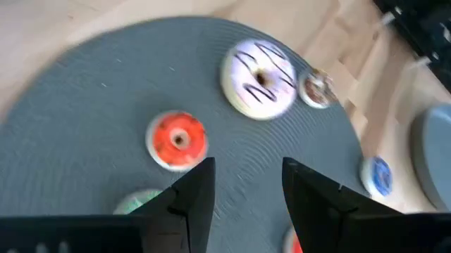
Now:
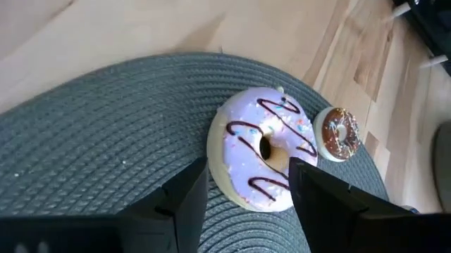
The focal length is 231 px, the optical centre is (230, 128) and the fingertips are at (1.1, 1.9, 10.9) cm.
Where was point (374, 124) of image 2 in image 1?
[354, 96]
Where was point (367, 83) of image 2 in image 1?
[351, 65]
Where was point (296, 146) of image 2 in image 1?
[279, 77]
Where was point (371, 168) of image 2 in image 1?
[347, 123]
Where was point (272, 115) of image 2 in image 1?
[265, 54]
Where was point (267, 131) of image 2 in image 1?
[261, 64]
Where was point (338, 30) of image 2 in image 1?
[328, 24]
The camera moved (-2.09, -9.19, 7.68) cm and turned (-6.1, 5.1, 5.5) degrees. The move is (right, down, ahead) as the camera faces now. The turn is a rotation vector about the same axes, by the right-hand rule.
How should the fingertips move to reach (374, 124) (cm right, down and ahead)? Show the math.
In image 1: (354, 96)
Lens distortion: small
Without the rotation = (354, 96) rotated by (6.1, -5.1, -5.5) degrees = (326, 62)
Shift in y = 62 - 124 = -62 px
Pixels from centre = 62 - 128 = -66 px
Depth = (focal length × move down - pixels from centre × move ahead) / shift = (231 × (-9.19) - (-66) × 7.68) / (-62) = (-2122.89 - (-506.88)) / (-62) = -1616.01 / (-62) = 26.1 cm
Right of the camera = (x - centre x) × depth / focal length = (374 - 230) × 26.1 / 231 = 16.3 cm
Down from the camera = (y - centre y) × depth / focal length = (124 - 128) × 26.1 / 231 = -0.5 cm
Offset = (right, down, depth) - fingertips = (16.3, -0.5, 26.1) - (1.1, 1.9, 10.9) = (15.2, -2.4, 15.2) cm
Between the fingers? no
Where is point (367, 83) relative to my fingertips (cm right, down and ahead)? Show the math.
In image 1: (351, 65)
Lens distortion: small
Without the rotation = (351, 65) rotated by (6.1, -5.1, -5.5) degrees = (322, 30)
Shift in y = 30 - 83 = -53 px
Pixels from centre = 30 - 128 = -98 px
Depth = (focal length × move down - pixels from centre × move ahead) / shift = (231 × (-9.19) - (-98) × 7.68) / (-53) = (-2122.89 - (-752.64)) / (-53) = -1370.25 / (-53) = 25.9 cm
Right of the camera = (x - centre x) × depth / focal length = (367 - 230) × 25.9 / 231 = 15.4 cm
Down from the camera = (y - centre y) × depth / focal length = (83 - 128) × 25.9 / 231 = -5.0 cm
Offset = (right, down, depth) - fingertips = (15.4, -5.0, 25.9) - (1.1, 1.9, 10.9) = (14.3, -6.9, 15.0) cm
Between the fingers? no
